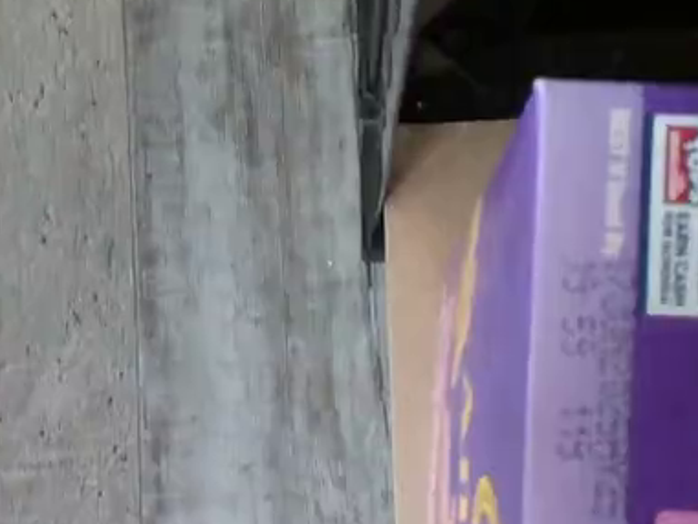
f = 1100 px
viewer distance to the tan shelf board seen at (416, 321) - 33.3 cm.
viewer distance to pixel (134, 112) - 41.9 cm.
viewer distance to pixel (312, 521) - 39.7 cm.
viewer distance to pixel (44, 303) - 40.7 cm.
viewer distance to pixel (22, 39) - 42.3 cm.
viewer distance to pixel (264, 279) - 41.1 cm.
